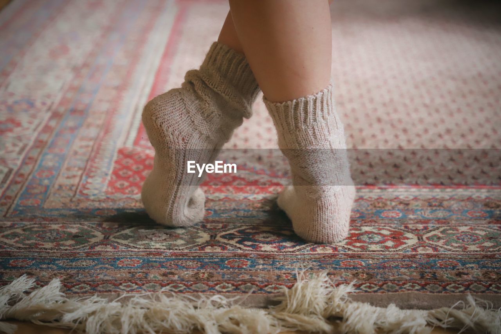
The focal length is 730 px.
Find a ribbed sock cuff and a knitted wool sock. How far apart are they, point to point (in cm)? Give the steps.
Ribbed sock cuff: pixel (305, 119), depth: about 98.3 cm
Knitted wool sock: pixel (193, 132), depth: about 104.0 cm
Gap across the image: about 15.5 cm
Depth gap = 104.0 - 98.3 = 5.7 cm
Total distance = sqrt(gap across the image^2 + depth gap^2) = sqrt(15.5^2 + 5.7^2) = 16.5 cm
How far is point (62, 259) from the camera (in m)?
1.006
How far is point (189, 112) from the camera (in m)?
1.038
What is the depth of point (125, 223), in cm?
110.5
